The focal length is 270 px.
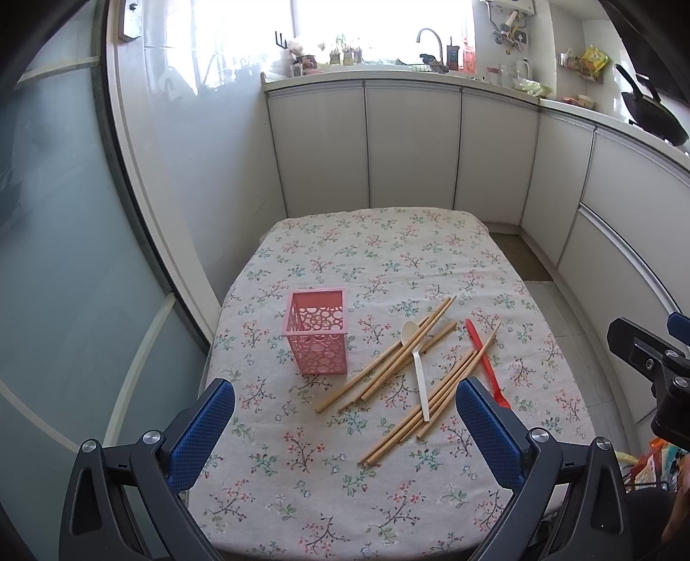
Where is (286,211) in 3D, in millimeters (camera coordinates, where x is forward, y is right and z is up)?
(1229, -292, 450)

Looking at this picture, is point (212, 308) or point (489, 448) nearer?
point (489, 448)

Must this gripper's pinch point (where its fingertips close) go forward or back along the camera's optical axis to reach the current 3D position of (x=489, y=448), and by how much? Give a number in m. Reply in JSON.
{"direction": "back", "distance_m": 0.057}

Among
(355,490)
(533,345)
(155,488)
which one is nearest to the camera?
(155,488)

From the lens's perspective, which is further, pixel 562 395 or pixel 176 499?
pixel 562 395

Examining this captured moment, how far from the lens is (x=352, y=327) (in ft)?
1.443

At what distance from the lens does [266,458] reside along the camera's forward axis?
28.6 cm

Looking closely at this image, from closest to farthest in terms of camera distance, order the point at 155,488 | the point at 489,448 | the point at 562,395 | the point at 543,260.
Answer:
the point at 155,488
the point at 489,448
the point at 562,395
the point at 543,260

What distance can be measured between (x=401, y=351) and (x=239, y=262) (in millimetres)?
623

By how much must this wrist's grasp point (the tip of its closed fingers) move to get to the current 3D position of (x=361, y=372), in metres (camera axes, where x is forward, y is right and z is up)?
(0.240, 0.022, -0.064)

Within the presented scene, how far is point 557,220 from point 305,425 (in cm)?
120.0

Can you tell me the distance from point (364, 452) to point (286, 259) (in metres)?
0.447

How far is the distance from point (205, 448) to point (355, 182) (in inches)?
47.07

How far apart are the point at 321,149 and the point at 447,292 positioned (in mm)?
879

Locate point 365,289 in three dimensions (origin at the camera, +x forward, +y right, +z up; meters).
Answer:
(0.514, 0.037, 0.026)

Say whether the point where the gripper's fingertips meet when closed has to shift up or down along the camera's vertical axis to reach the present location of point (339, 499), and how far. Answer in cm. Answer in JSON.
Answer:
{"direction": "down", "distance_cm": 19.4}

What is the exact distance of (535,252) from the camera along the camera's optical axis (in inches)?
42.54

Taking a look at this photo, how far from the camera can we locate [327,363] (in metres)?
0.358

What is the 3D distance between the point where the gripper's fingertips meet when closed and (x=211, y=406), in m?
0.068

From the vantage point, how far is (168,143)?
394 millimetres

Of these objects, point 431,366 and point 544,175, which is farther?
point 544,175

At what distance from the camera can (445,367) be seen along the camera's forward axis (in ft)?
1.224

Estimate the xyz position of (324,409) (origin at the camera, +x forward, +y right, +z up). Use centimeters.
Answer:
(33.8, -3.0, -14.4)

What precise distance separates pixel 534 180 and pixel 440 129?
53.3cm

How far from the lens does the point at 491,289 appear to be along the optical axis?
484 millimetres

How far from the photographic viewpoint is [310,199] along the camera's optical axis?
1180 millimetres

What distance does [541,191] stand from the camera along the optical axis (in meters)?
0.906
